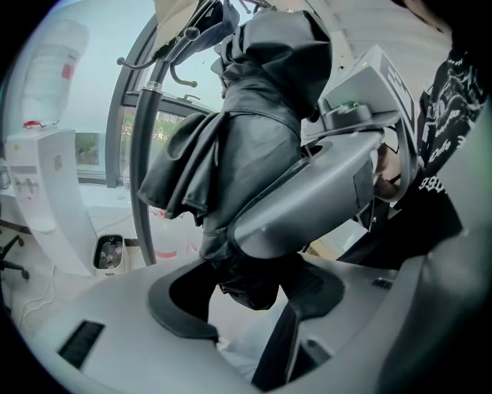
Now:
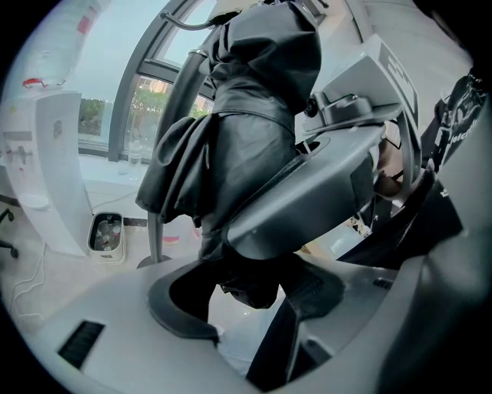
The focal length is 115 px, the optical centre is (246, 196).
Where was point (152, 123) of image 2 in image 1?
hidden
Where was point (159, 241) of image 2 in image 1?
[151, 255]
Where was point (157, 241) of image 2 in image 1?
[149, 255]
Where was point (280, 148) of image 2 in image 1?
moved
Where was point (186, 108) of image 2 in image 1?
[148, 136]
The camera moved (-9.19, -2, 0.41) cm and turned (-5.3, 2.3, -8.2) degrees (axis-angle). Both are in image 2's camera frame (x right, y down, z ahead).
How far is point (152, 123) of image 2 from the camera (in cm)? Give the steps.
Same point in image 1: hidden, so can't triangulate
Depth by eye ≈ 58.5 cm
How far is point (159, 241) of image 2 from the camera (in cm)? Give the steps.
Same point in image 1: (151, 255)
Lens distortion: too large to triangulate
Depth by eye ≈ 33.2 cm
